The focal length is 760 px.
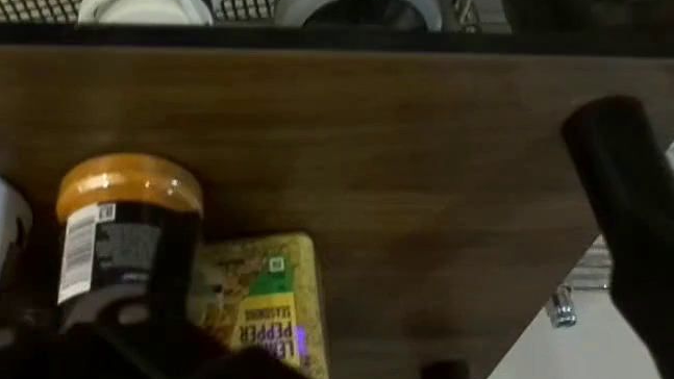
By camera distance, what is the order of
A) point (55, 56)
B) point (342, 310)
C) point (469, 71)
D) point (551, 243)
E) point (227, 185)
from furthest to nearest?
point (342, 310) → point (551, 243) → point (227, 185) → point (469, 71) → point (55, 56)

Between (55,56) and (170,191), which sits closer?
(55,56)

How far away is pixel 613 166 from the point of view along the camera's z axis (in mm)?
262

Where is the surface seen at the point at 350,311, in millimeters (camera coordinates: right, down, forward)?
(6, 61, 387)

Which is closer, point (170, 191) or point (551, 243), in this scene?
point (170, 191)

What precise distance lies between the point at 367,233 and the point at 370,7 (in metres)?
0.126

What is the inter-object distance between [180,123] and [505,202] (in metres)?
0.140

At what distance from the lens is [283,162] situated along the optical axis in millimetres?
285

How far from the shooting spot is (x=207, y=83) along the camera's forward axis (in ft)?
0.806

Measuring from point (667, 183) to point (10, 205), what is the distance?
225mm

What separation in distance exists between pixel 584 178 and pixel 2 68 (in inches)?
7.75

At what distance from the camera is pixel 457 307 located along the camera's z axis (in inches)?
15.59

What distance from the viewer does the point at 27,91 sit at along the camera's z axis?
0.781 feet

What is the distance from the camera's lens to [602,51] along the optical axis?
0.852ft

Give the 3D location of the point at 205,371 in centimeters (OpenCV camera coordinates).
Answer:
(-1.6, 2.2, 9.4)

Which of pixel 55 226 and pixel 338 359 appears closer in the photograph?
pixel 55 226

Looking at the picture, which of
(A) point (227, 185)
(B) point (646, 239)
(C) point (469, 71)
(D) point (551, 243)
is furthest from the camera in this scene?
(D) point (551, 243)

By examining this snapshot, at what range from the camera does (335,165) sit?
0.290 meters

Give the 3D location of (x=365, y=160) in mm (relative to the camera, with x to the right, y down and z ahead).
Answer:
(10, -11, 289)

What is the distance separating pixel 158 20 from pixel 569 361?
436 mm

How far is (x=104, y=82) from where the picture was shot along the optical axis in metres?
0.239

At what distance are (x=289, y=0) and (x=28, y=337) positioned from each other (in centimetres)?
31.4

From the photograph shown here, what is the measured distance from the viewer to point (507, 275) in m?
0.374
